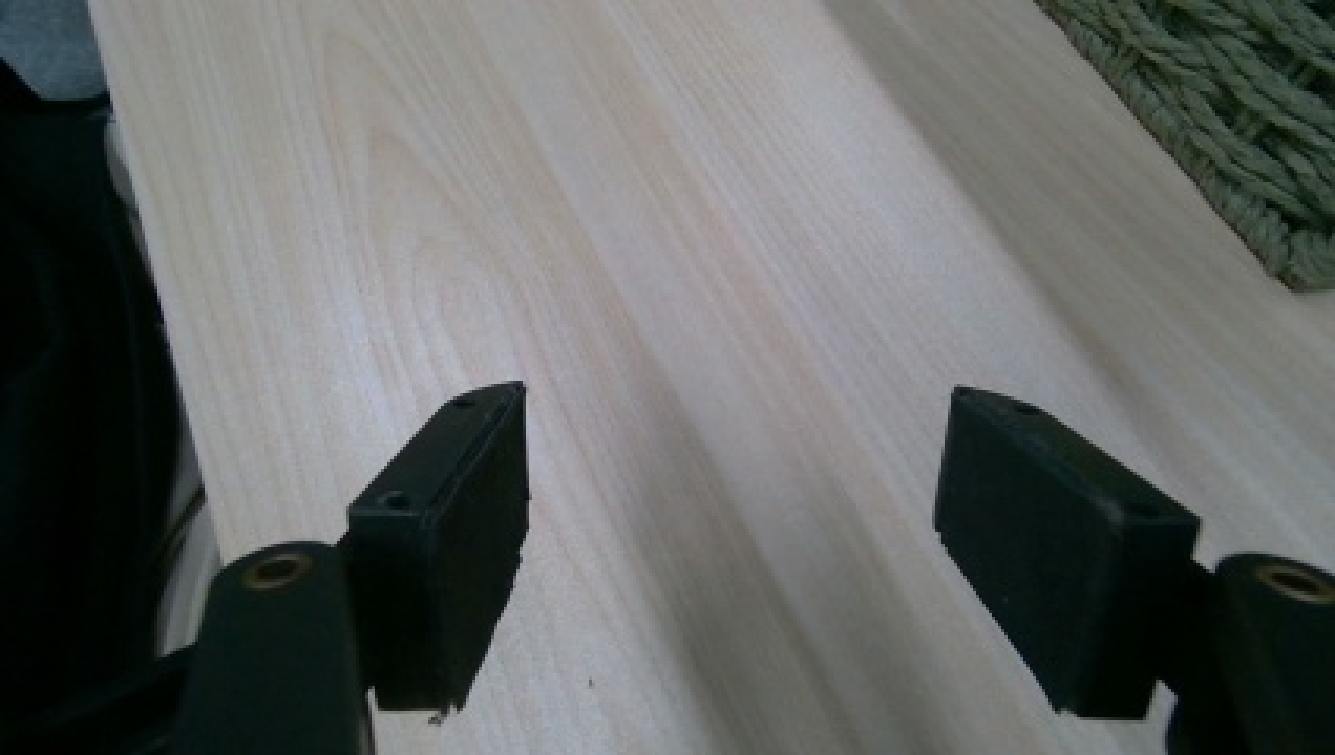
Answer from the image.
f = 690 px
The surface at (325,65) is 0.0 centimeters above the work surface.
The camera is 14.1 centimeters above the work surface.
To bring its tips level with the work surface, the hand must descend 3.2 centimeters.
